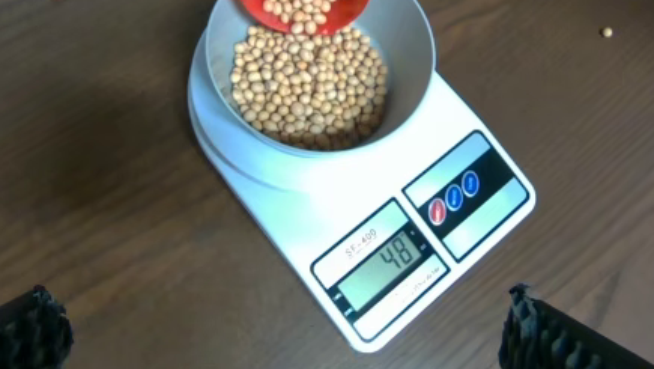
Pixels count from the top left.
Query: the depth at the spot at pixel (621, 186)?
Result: 0.347 m or so.
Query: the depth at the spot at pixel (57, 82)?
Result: 0.308 m or so.
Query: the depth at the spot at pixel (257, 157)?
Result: 0.272 m or so.
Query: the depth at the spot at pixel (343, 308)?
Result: 0.282 m or so.
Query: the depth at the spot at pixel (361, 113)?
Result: 0.285 m or so.
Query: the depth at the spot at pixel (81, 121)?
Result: 0.304 m or so.
